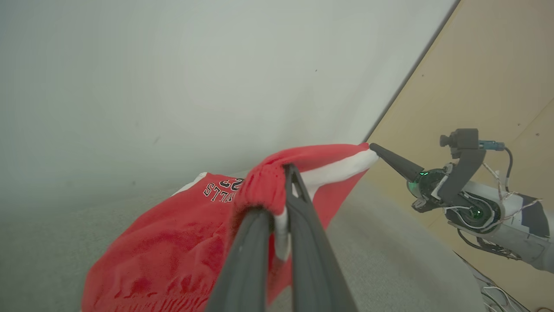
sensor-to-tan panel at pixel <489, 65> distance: 30.9 inches
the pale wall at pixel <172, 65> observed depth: 12.4 inches
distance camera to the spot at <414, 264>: 17.7 inches
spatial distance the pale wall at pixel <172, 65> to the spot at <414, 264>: 24.2 inches
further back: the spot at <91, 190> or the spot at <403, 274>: the spot at <403, 274>
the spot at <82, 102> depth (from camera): 10.3 inches
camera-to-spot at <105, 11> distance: 9.0 inches
